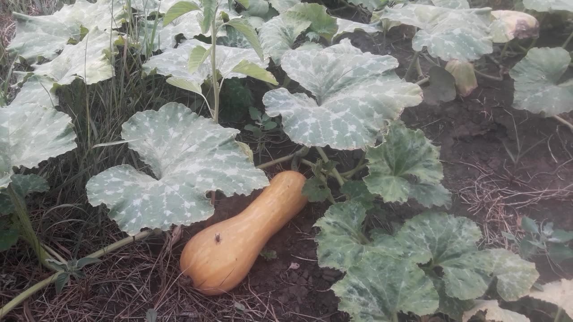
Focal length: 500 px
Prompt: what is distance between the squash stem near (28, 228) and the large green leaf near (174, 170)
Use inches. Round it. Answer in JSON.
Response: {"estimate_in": 10}

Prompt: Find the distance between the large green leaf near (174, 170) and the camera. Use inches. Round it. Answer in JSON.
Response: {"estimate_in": 33}

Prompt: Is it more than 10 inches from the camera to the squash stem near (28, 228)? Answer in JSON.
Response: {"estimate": true}

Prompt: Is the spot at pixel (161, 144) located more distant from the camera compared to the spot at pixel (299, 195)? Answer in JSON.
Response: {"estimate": false}

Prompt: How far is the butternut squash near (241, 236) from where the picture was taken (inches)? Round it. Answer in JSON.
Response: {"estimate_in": 36}

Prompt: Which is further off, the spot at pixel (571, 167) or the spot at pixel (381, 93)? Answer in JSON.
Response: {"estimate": "spot at pixel (571, 167)"}

